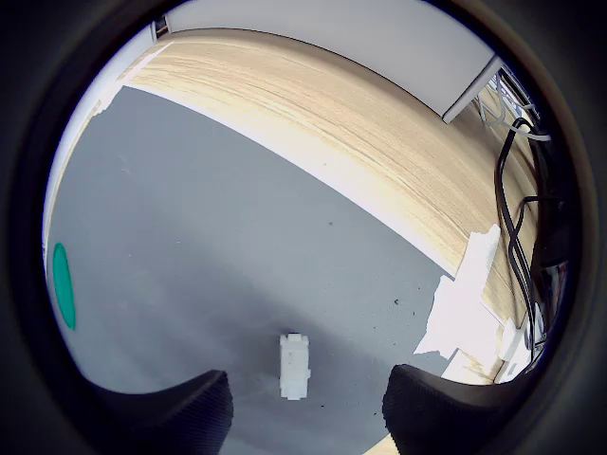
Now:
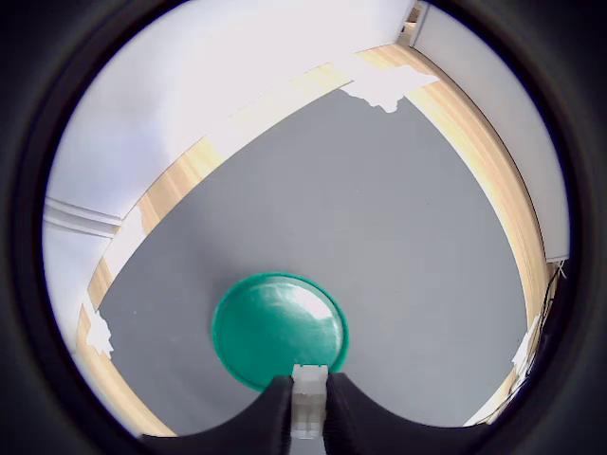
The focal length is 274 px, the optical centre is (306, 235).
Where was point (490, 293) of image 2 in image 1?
[165, 207]
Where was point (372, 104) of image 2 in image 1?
[100, 112]
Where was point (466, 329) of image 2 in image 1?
[133, 270]
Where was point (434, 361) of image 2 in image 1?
[115, 314]
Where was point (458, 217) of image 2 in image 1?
[119, 146]
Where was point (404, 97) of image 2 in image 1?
[123, 86]
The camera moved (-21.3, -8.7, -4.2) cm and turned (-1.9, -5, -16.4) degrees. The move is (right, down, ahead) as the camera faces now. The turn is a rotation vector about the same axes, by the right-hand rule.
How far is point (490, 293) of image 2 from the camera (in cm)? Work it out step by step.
In image 1: (165, 207)
Lens distortion: too large to triangulate
Depth ≈ 16.4 cm
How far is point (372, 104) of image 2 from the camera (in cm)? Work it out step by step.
In image 1: (100, 112)
Lens distortion: too large to triangulate
Depth ≈ 18.2 cm
